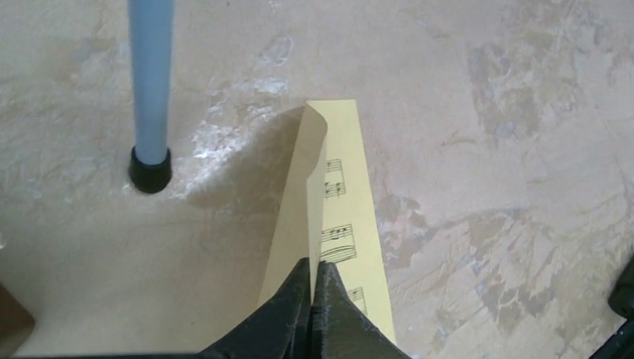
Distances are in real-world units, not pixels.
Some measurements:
From the spot at [95, 129] to the spot at [197, 196] it is 5.8 cm.
Looking through the camera, the spot at [93, 198] is about 21.4 cm away.
Along the camera's viewing axis, the spot at [392, 154] is 29.4 cm out.
The distance between the lens and the spot at [377, 134] is 29.0 cm.
